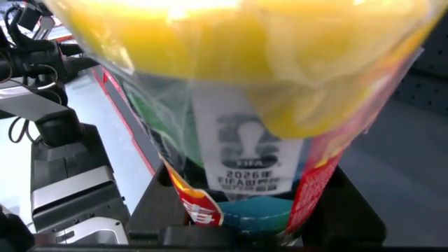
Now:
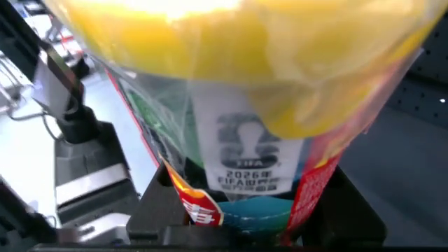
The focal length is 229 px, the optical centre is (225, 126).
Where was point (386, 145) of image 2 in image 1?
[387, 127]
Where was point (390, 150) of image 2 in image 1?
[392, 130]
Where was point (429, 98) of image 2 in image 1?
[420, 87]
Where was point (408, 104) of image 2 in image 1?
[402, 93]
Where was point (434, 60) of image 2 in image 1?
[424, 54]
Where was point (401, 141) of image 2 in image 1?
[399, 123]
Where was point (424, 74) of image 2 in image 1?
[416, 66]
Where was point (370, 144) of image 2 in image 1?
[374, 126]
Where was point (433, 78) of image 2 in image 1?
[424, 70]
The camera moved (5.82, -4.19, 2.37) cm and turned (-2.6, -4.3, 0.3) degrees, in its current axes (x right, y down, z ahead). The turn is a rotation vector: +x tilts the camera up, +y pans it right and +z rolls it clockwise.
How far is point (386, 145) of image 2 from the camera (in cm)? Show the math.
Match in image 1: (387, 127)
Lens distortion: small
Corrected for the turn = (387, 127) rotated by (2.6, 4.3, -0.3) degrees = (414, 115)
Disparity in y = 115 − 145 = -30 px
Pixels from centre = 115 − 126 = -11 px
Depth = (focal length × move down − pixels from centre × move ahead) ÷ disparity = (229 × (-4.19) − (-11) × 2.37) ÷ (-30) = (-959.51 − (-26.07)) ÷ (-30) = -933.44 ÷ (-30) = 31.1 cm
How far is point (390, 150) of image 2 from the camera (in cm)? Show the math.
Match in image 1: (392, 130)
Lens distortion: small
Corrected for the turn = (392, 130) rotated by (2.6, 4.3, -0.3) degrees = (420, 119)
Disparity in y = 119 − 150 = -31 px
Pixels from centre = 119 − 126 = -7 px
Depth = (focal length × move down − pixels from centre × move ahead) ÷ disparity = (229 × (-4.19) − (-7) × 2.37) ÷ (-31) = (-959.51 − (-16.59)) ÷ (-31) = -942.92 ÷ (-31) = 30.4 cm
